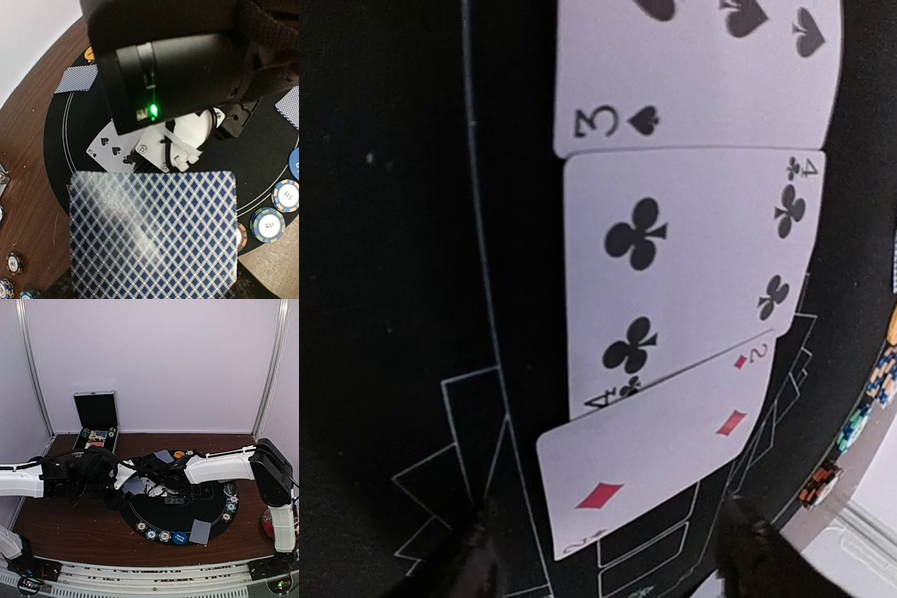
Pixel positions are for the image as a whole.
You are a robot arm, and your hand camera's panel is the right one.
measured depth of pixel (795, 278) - 0.12 m
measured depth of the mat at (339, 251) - 0.05 m
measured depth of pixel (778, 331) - 0.13 m
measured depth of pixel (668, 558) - 0.17 m
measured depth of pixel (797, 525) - 0.34 m
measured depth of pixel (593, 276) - 0.08 m
